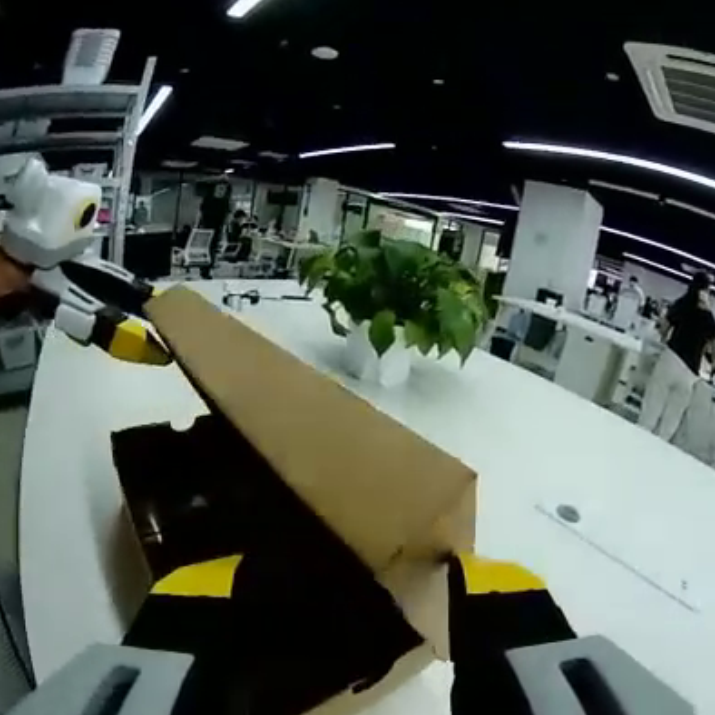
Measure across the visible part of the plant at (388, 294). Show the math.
True size ≈ 34.4 cm
Endpoints: (312, 256), (476, 338)
Size in pixels = √((476 - 312)² + (338 - 256)²) = 183 px
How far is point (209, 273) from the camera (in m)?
4.928
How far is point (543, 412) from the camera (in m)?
0.760
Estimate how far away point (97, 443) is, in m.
0.424
